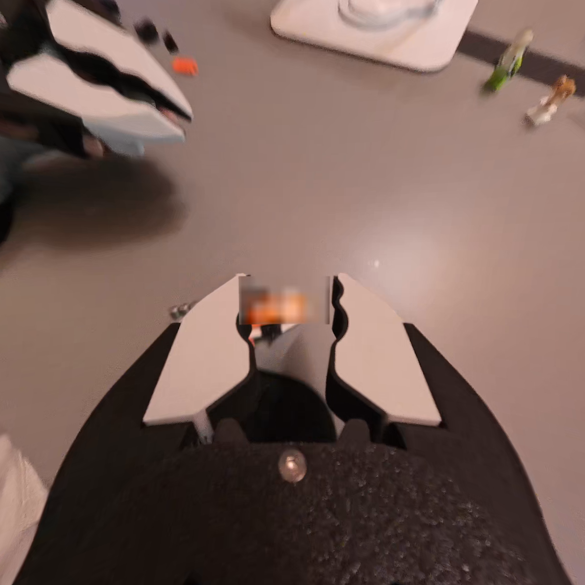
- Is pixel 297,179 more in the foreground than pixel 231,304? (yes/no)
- No
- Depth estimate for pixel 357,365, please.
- 7.6cm
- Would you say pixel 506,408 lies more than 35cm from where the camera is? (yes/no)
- No
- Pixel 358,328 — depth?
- 9.0cm
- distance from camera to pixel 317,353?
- 19.5cm
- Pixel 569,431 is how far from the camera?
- 17.1cm
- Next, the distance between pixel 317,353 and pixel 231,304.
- 11.3cm
